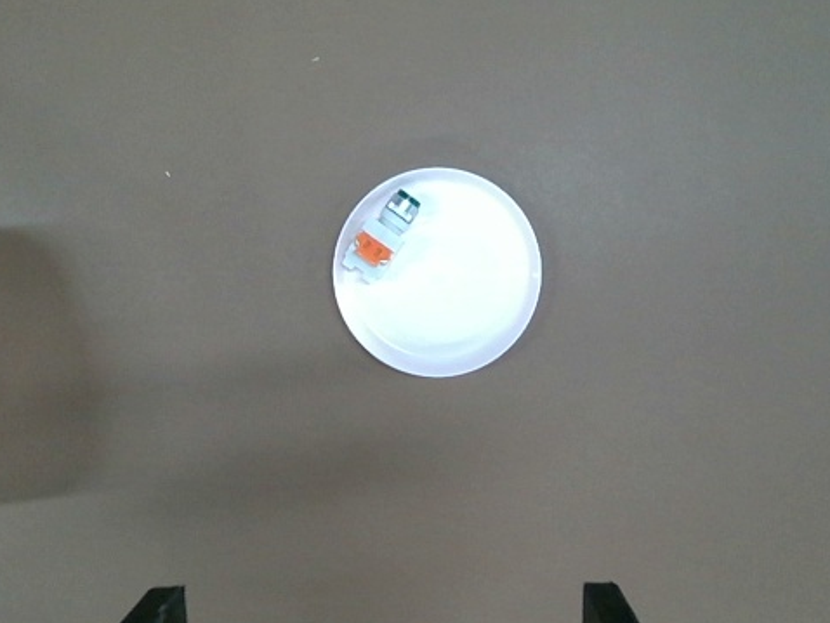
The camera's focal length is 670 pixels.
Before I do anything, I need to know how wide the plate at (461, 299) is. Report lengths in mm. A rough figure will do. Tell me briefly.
In reality, the plate at (461, 299) is 184 mm wide.
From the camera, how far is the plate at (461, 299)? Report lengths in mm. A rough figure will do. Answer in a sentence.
From where the picture was taken, the plate at (461, 299) is about 609 mm away.
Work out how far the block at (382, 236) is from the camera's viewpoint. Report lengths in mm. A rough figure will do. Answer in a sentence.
The estimated depth of the block at (382, 236) from the camera is 580 mm.
